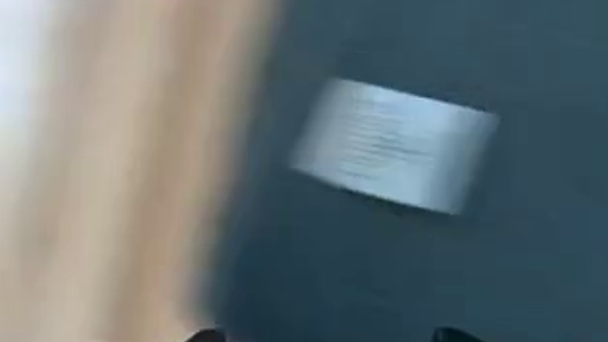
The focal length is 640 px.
Teleop here, how wide is the white label @ (391, 143) so I can set the jaws? No need to be exact. Write numbers in words. Answer: three centimetres
what is distance of the white label @ (391, 143) to the camera
No need to be exact. Write numbers in words. Answer: sixteen centimetres
I'm curious how long the white label @ (391, 143) is. No need to be exact. Write numbers in words. Answer: five centimetres
